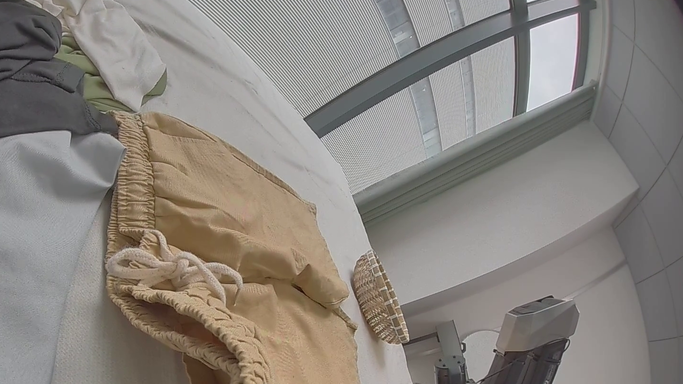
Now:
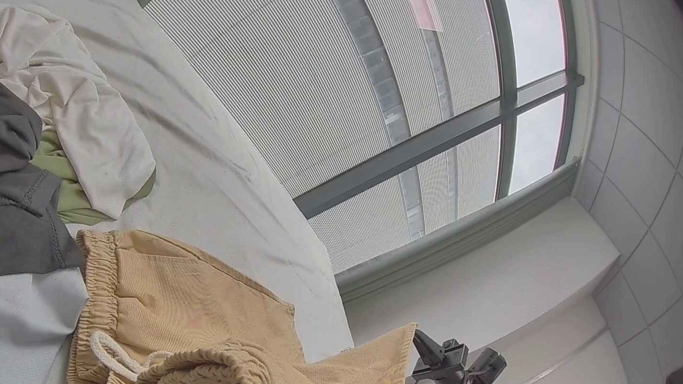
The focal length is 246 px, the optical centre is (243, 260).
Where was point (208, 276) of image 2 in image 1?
[231, 159]
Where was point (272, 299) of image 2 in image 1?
[294, 195]
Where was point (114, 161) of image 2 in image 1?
[129, 59]
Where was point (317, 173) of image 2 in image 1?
[324, 90]
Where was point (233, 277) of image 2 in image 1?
[253, 169]
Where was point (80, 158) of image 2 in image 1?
[98, 54]
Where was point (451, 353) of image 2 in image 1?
moved
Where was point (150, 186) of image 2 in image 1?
[163, 86]
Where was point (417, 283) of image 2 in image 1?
[435, 202]
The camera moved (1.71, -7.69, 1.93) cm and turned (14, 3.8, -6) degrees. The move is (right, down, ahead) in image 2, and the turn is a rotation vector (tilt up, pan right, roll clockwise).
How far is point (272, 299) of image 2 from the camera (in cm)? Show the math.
Same point in image 1: (294, 195)
Lens distortion: small
Without the rotation = (294, 195) rotated by (-14, -3.8, 6) degrees = (279, 261)
Disparity in y = 261 - 299 = -38 px
Pixels from centre = 261 - 260 = 1 px
Depth = (focal length * move down - pixels from centre * move ahead) / disparity = (246 * (-7.69) - 1 * 1.93) / (-38) = (-1891.74 - 1.93) / (-38) = -1893.67 / (-38) = 49.8 cm
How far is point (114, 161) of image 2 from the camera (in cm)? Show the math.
Same point in image 1: (129, 59)
Lens distortion: too large to triangulate
Estimated depth: about 24.5 cm
